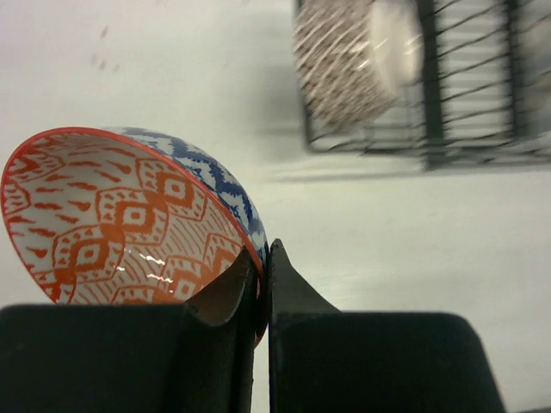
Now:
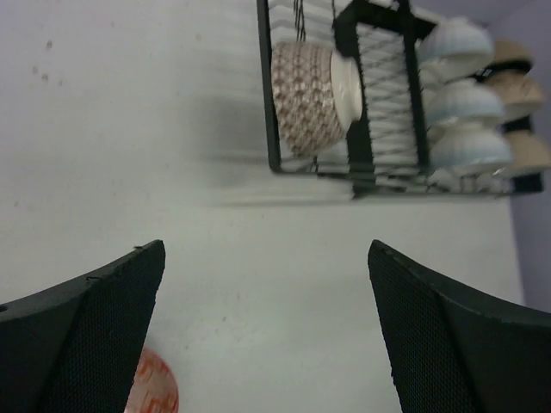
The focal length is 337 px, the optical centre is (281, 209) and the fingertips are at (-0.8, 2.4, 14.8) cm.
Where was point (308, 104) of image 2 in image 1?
[339, 71]
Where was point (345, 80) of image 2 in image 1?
[389, 35]
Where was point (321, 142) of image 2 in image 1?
[360, 114]
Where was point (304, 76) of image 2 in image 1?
[334, 37]
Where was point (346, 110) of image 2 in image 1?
[390, 73]
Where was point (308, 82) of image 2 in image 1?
[339, 43]
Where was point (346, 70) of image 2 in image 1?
[390, 21]
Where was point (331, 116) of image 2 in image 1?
[371, 82]
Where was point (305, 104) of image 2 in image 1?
[335, 72]
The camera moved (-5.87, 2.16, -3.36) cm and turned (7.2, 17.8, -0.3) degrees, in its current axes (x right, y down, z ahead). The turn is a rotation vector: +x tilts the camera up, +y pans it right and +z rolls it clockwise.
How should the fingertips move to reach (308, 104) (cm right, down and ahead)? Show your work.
Same point in image 1: (339, 71)
Lens distortion: small
Without the rotation = (339, 71) rotated by (-7.2, -17.8, 0.3) degrees = (234, 119)
Parallax in x = 234 - 308 = -74 px
Pixels from centre = 234 - 281 = -47 px
Depth = (focal length * move right - pixels from centre * move ahead) / parallax = (337 * (-5.87) - (-47) * (-3.36)) / (-74) = (-1978.19 - 157.92) / (-74) = -2136.11 / (-74) = 28.9 cm
Right of the camera = (x - centre x) * depth / focal length = (308 - 281) * 28.9 / 337 = 2.3 cm
Down from the camera = (y - centre y) * depth / focal length = (104 - 209) * 28.9 / 337 = -9.0 cm
From the fingertips = (right, down, depth) - fingertips = (2.3, -9.0, 28.9) - (-0.8, 2.4, 14.8) = (3.1, -11.4, 14.1) cm
Is that point where the fingertips would close? no
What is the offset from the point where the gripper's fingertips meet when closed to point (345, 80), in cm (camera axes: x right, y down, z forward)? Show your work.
Same point in image 1: (389, 35)
Lens distortion: small
Without the rotation = (389, 35) rotated by (-7.2, -17.8, 0.3) degrees = (279, 93)
Parallax in x = 279 - 345 = -66 px
Pixels from centre = 279 - 281 = -2 px
Depth = (focal length * move right - pixels from centre * move ahead) / parallax = (337 * (-5.87) - (-2) * (-3.36)) / (-66) = (-1978.19 - 6.72) / (-66) = -1984.91 / (-66) = 30.1 cm
Right of the camera = (x - centre x) * depth / focal length = (345 - 281) * 30.1 / 337 = 5.7 cm
Down from the camera = (y - centre y) * depth / focal length = (80 - 209) * 30.1 / 337 = -11.5 cm
From the fingertips = (right, down, depth) - fingertips = (5.7, -11.5, 30.1) - (-0.8, 2.4, 14.8) = (6.5, -13.9, 15.3) cm
Is that point where the fingertips would close? no
